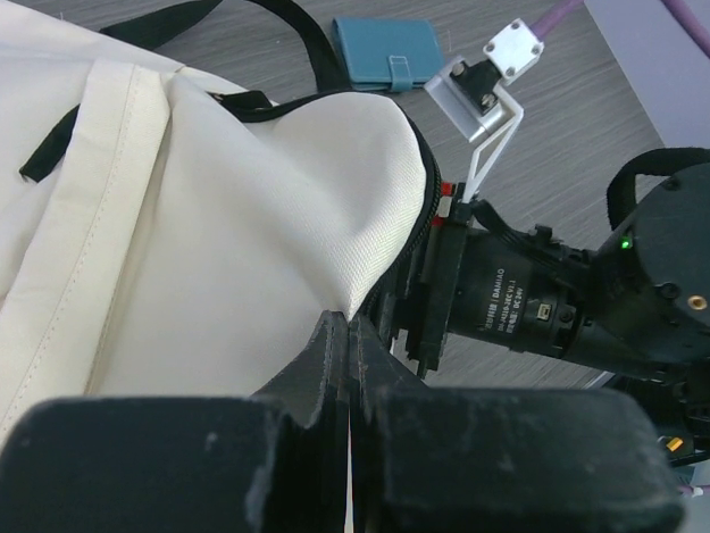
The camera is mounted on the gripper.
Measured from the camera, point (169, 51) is 0.376 m away.
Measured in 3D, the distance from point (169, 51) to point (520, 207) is 0.363 m.
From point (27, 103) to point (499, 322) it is 0.299 m.
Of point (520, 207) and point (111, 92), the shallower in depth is point (111, 92).
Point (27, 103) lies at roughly 0.269 m from the camera.
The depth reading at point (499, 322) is 0.208 m.
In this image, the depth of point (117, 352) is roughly 0.216 m.
